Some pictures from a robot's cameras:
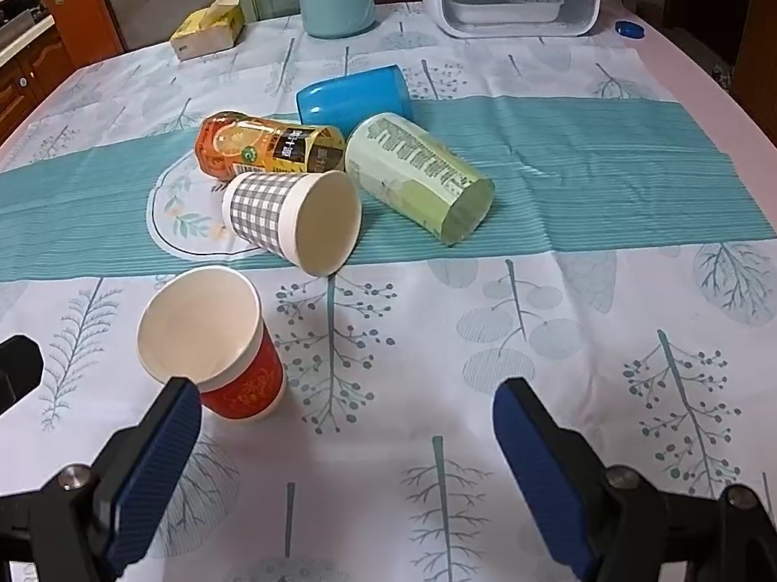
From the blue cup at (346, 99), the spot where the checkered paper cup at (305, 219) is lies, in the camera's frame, 26 mm left, 117 mm down and 104 mm back.
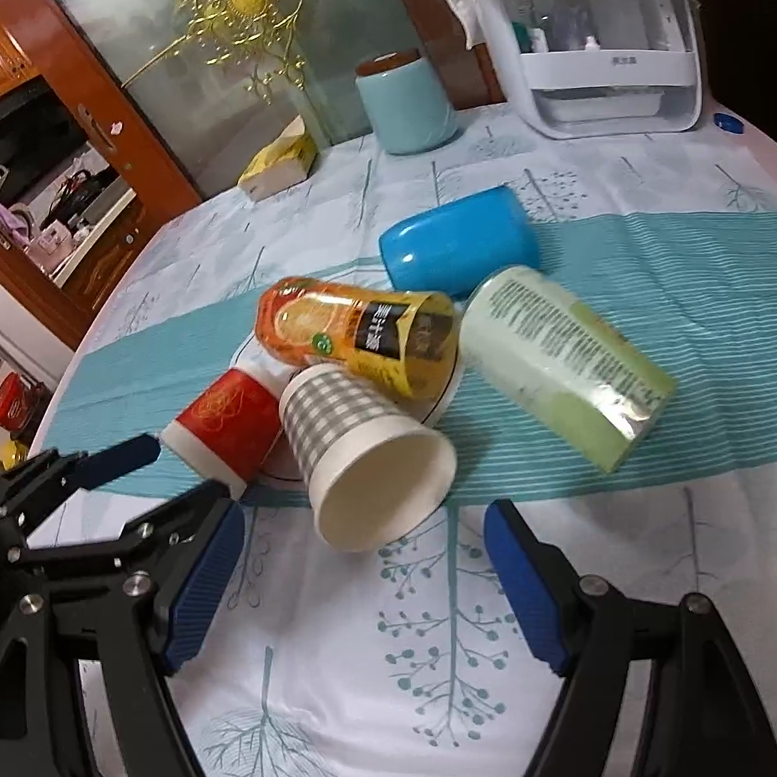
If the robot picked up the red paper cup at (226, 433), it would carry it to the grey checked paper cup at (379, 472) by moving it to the right in the frame.
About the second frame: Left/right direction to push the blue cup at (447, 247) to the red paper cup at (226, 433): left.
